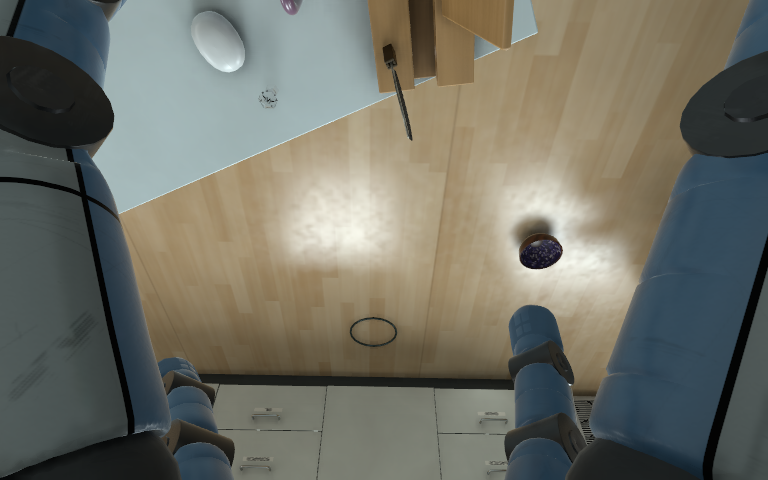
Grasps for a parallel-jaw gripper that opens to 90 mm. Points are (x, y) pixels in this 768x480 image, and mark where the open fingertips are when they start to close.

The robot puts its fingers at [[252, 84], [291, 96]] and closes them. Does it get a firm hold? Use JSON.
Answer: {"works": true}

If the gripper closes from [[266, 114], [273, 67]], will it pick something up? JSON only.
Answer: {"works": true}

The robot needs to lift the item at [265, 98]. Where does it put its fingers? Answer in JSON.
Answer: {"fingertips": [[254, 83], [288, 100]]}

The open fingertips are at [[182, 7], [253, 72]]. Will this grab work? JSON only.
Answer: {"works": true}

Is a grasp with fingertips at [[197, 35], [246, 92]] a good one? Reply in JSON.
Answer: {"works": false, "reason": "finger_hits_object"}

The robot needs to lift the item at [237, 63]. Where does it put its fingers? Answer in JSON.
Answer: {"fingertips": [[196, 51], [247, 26]]}

